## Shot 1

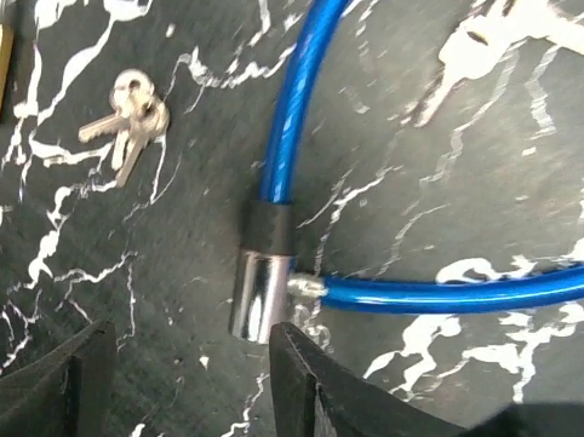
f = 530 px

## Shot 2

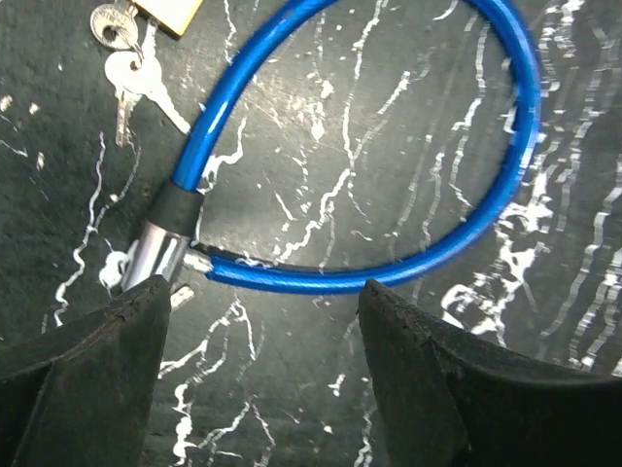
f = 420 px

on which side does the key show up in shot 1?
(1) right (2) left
1
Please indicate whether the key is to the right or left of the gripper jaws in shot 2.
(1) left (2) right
1
